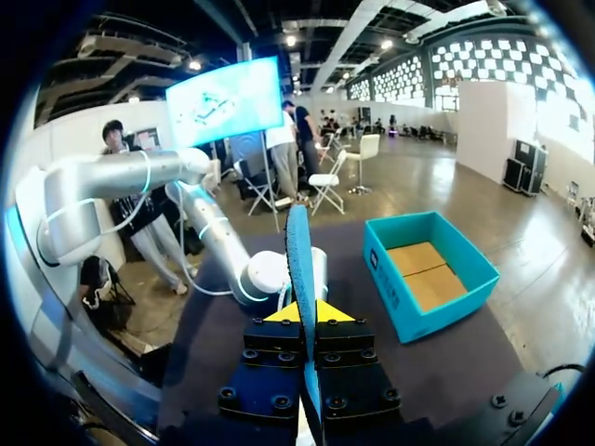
Please compare the spot at pixel 359,308 and the spot at pixel 161,242 and say which is nearer to the camera.
Options: the spot at pixel 359,308 | the spot at pixel 161,242
-> the spot at pixel 359,308
Estimate how far the spot at pixel 161,242 lies from the spot at pixel 332,344 in the physical scene.
Options: 65.1 centimetres | 182.8 centimetres | 109.1 centimetres | 306.4 centimetres
-> 182.8 centimetres
Tell me how far it is between the spot at pixel 196,210 and the spot at pixel 459,187.
Options: 422.4 centimetres | 192.0 centimetres | 2043.7 centimetres | 929.1 centimetres
-> 422.4 centimetres
Not the pixel distance, the real one: how far is the spot at pixel 318,178 from the spot at pixel 359,308?
Options: 112.9 centimetres | 214.5 centimetres | 407.5 centimetres | 59.4 centimetres
-> 214.5 centimetres
Estimate the distance from the camera to the spot at pixel 332,344.
Options: 7.4 centimetres | 4.8 centimetres
-> 7.4 centimetres
is the spot at pixel 459,187 nearer to camera compared to the spot at pixel 196,210
Options: No | Yes
-> No
whether the spot at pixel 355,298 is farther from the viewer than the spot at pixel 318,178
Options: No | Yes
-> No
